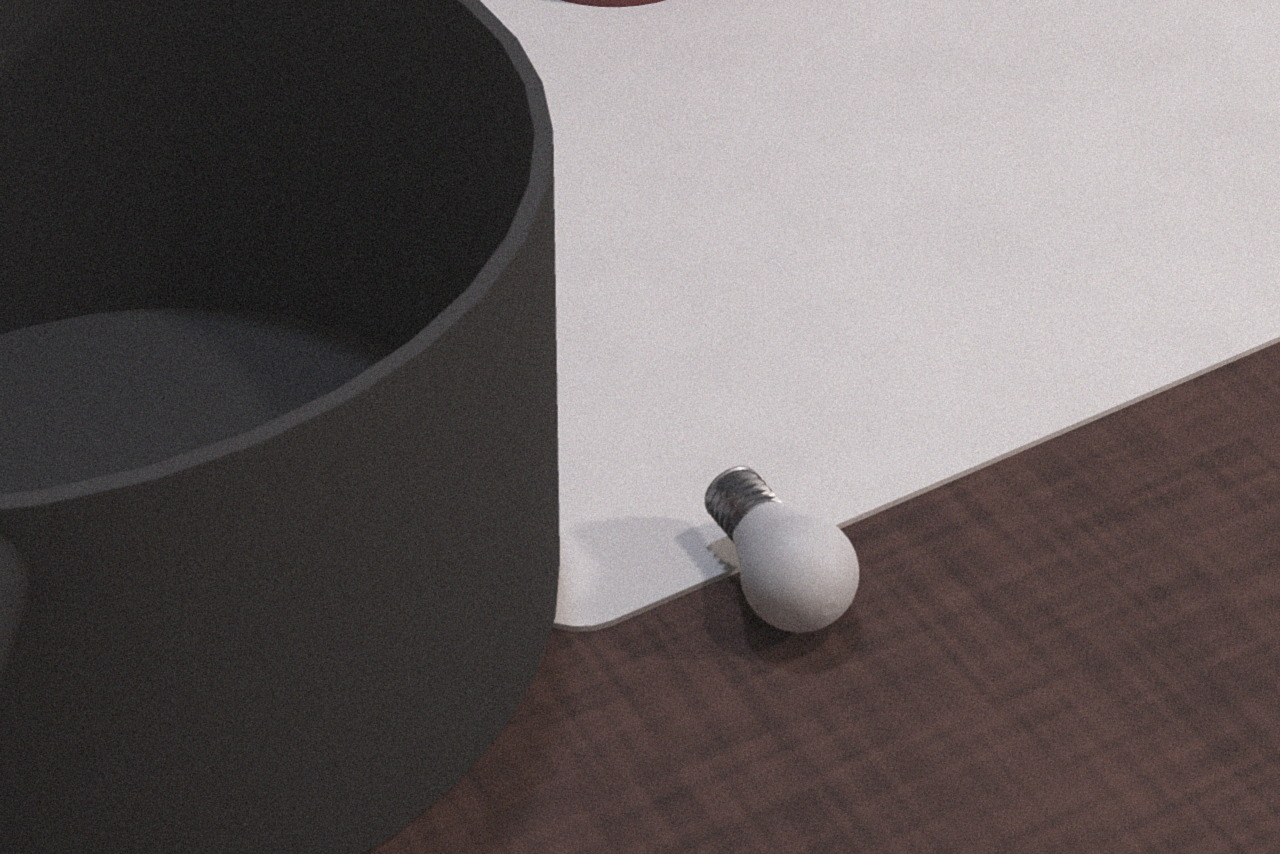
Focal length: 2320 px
> Please report the distance between the lens and the point at (553, 636). Tell me briefly.
42.0 cm from the camera.
> Work out how far the bulb seen at (783, 553) is from the camera's viewpoint. Answer in a sentence.
I'd say 40.5 cm.
> Which is the closer of the two, the point at (1042, 521) or the point at (212, 778)? Tell me briefly.
The point at (212, 778), it seems.
> From this vantage point, how far off is the point at (5, 528)? Tell me briefly.
30.7 cm from the camera.
> Estimate the camera's range to the point at (175, 718). Tell me briefly.
Estimated at 33.9 cm.
> Tell me the depth offset from the point at (431, 571) to the point at (444, 243). Answer in a sentence.
That's about 8.8 cm.
